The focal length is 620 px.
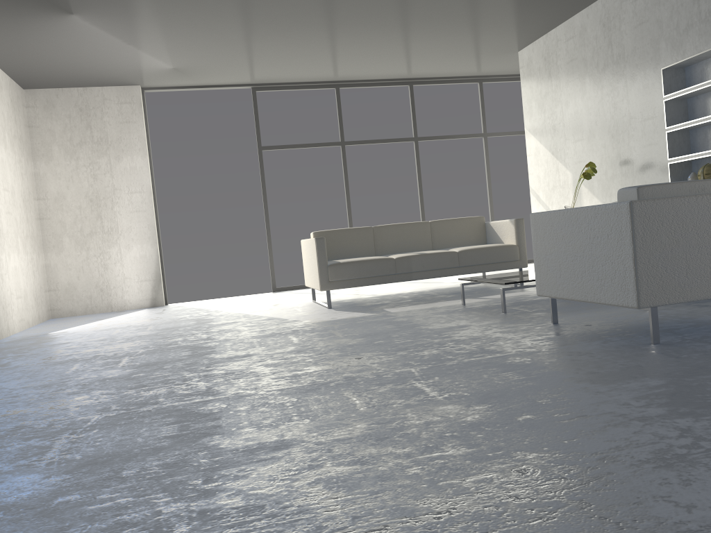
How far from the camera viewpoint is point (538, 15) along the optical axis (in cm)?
587

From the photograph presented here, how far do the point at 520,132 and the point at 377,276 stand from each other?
4100 millimetres

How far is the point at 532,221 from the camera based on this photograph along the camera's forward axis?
322 centimetres

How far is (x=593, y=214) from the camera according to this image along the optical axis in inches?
106

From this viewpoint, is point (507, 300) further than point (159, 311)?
No

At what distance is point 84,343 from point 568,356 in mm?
3330

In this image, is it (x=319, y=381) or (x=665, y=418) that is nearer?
(x=665, y=418)

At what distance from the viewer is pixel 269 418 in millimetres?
1975

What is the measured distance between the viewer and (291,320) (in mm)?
4479

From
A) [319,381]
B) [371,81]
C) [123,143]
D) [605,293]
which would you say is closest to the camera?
[319,381]

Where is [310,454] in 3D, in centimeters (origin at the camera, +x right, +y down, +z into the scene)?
(-12, 49, 161)

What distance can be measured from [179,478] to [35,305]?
548cm

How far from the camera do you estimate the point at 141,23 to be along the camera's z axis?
512 cm

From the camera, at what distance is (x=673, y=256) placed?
2.51 m

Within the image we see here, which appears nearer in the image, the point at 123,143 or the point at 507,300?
the point at 507,300

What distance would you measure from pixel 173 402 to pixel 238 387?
27cm

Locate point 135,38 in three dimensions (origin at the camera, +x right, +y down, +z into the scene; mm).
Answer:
(-1947, -2014, 5438)

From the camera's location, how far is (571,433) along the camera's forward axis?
157 centimetres

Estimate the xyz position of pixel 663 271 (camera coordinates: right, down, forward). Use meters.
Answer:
(1.25, 0.02, 2.50)

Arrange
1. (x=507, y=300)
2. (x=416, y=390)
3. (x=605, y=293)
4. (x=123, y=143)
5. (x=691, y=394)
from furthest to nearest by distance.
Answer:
(x=123, y=143)
(x=507, y=300)
(x=605, y=293)
(x=416, y=390)
(x=691, y=394)

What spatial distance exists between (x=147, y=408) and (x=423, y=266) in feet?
10.7

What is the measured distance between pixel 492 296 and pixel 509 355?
225 centimetres

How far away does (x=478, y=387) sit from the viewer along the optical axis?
211cm
